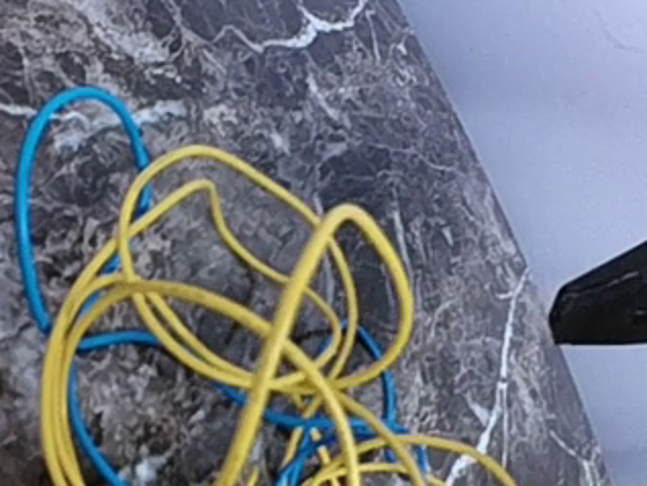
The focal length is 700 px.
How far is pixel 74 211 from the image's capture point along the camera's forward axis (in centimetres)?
13.1

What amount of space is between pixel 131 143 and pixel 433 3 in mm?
326

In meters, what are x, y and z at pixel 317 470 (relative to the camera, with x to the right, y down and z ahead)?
(-0.001, 0.053, 0.159)

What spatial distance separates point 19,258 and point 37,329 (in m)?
0.013

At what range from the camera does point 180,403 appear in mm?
136

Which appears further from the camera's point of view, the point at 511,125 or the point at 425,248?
the point at 511,125

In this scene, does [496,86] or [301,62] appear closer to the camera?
[301,62]

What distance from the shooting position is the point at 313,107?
233 mm

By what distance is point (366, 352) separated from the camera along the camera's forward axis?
20.2cm

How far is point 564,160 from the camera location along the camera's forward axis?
42.8 cm

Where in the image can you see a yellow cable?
[282, 364]

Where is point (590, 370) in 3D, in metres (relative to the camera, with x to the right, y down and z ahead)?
(0.187, 0.085, 0.458)

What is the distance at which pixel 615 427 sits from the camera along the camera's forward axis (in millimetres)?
464

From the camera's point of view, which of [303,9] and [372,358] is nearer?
[372,358]

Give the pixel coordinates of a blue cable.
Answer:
(84, 92)

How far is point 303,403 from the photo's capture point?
0.540 ft

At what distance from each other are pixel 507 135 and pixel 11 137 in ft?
1.193

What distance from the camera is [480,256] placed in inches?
12.51

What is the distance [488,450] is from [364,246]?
94 mm
